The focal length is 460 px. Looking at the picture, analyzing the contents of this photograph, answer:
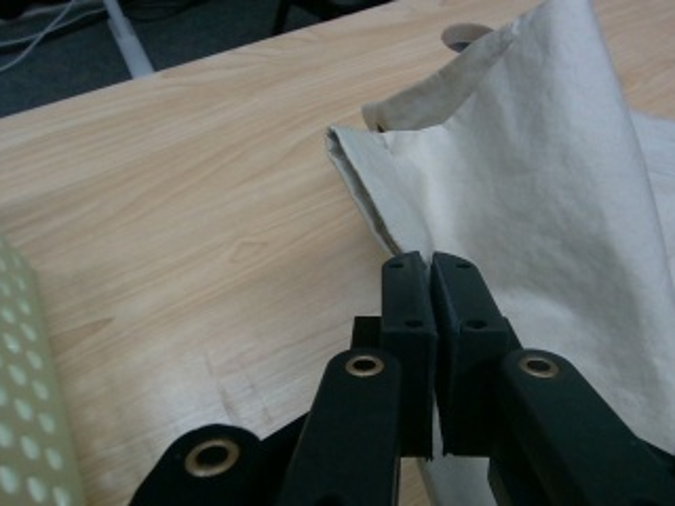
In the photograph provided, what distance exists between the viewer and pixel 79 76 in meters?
1.255

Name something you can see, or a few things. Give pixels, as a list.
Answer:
- crumpled beige cotton garment (585,243)

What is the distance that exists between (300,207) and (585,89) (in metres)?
0.164

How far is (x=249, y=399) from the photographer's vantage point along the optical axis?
7.95 inches

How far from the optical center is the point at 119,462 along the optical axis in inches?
7.45

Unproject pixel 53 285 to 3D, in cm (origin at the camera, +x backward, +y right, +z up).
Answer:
(-24.4, -14.4, -1.7)

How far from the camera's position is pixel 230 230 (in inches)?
10.39

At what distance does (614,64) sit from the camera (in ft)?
1.145

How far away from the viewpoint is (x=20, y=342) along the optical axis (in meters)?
0.180

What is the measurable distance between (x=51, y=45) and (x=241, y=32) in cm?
52.8

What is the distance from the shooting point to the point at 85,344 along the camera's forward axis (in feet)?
0.732

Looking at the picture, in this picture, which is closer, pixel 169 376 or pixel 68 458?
pixel 68 458

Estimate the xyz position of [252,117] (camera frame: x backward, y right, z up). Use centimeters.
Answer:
(-32.4, -5.9, 9.5)

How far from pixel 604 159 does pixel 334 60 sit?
26.7cm

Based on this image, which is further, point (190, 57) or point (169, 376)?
point (190, 57)

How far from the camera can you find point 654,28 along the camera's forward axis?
38.0cm

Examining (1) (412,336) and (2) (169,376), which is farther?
(2) (169,376)
